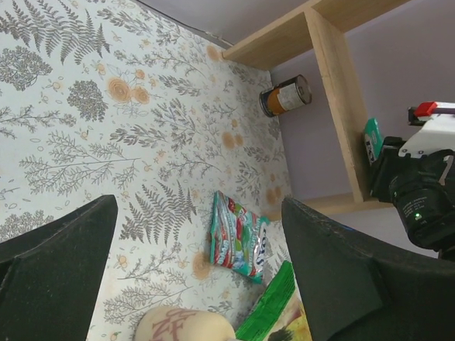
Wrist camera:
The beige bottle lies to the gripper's left.
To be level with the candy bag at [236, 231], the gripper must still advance 180 mm.
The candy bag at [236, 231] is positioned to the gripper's right.
